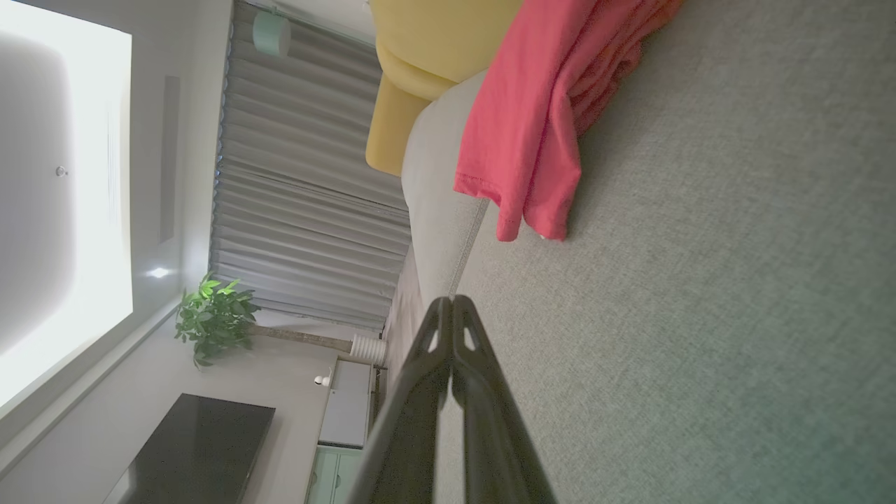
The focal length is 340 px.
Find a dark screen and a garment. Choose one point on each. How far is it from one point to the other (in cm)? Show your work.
Dark screen: at (196, 455), depth ≈ 226.7 cm
Garment: at (539, 119), depth ≈ 19.4 cm
Offset across the image ≈ 217.1 cm
Depth offset = 226.7 − 19.4 = 207.3 cm
Total distance = √(offset across the image² + depth offset²) = √(217.1² + 207.3²) = 300.2 cm
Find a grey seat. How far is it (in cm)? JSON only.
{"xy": [700, 315], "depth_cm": 12.9}
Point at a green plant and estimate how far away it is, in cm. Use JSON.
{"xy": [213, 318], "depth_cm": 311.7}
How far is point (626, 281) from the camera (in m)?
0.165
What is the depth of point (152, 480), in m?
2.039
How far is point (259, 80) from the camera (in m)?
3.152
